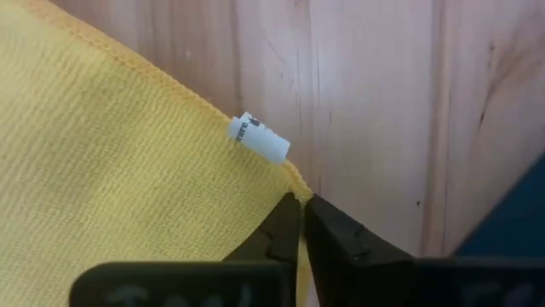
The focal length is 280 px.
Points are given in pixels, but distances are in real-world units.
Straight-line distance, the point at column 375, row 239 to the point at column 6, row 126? 11.8 cm
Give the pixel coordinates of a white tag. column 260, row 138
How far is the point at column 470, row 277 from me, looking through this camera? 3.5 cm
